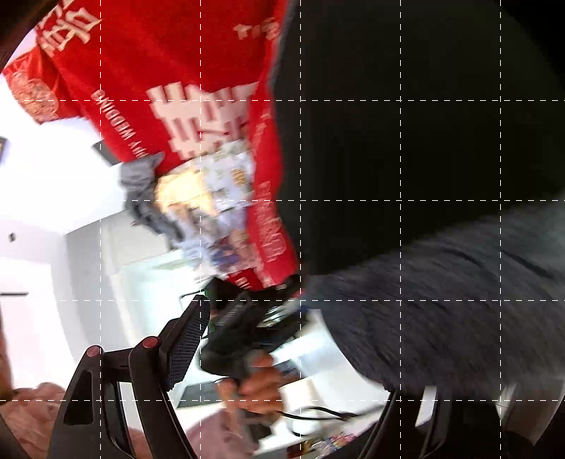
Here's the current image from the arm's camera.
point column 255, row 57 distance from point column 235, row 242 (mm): 675
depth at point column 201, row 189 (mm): 715
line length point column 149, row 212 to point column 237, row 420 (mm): 882
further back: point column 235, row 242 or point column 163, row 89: point column 235, row 242
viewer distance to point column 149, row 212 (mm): 820
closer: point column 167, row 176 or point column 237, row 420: point column 237, row 420
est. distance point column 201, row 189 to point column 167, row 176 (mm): 212
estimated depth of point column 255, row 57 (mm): 353
